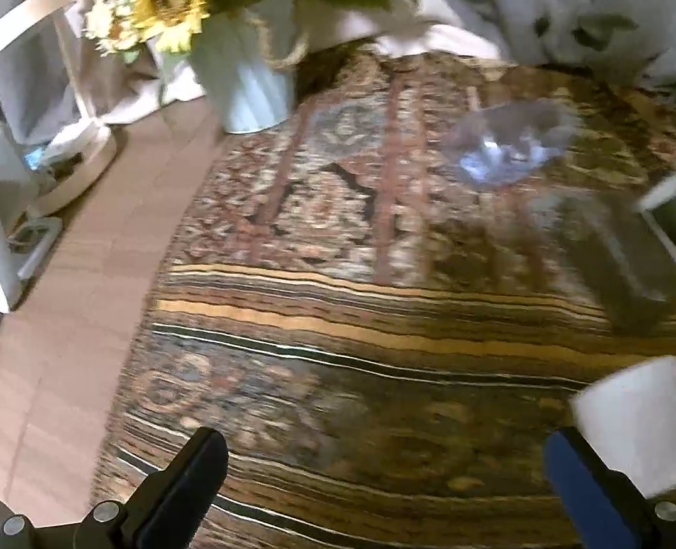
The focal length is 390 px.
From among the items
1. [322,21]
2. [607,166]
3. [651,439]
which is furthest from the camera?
[322,21]

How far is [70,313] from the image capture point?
312 millimetres

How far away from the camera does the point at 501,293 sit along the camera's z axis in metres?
0.251

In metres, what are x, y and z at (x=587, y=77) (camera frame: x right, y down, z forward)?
(0.341, -0.300, 0.419)

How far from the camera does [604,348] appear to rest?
21.2cm

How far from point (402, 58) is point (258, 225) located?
352 mm

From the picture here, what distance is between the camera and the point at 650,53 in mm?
301

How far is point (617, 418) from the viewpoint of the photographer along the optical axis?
0.438 ft

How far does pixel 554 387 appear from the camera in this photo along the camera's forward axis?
0.203 m

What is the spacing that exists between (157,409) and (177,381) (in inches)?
0.98

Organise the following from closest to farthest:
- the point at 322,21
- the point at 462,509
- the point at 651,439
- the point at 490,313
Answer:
the point at 651,439
the point at 462,509
the point at 490,313
the point at 322,21

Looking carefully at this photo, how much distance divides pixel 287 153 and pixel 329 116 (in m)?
0.082

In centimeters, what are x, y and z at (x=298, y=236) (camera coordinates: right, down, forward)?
(-3.2, -3.1, 31.2)

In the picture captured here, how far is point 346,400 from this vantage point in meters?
0.222

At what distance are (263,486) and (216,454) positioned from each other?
4.88 inches

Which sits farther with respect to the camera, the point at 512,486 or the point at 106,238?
the point at 106,238

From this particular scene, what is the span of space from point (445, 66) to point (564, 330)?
0.413 m

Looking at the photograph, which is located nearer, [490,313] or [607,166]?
[490,313]

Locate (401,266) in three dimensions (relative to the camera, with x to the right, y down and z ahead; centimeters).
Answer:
(4.6, -0.6, 27.8)

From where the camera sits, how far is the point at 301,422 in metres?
0.217

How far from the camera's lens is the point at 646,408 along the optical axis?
13.0 centimetres

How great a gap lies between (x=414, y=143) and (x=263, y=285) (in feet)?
0.701
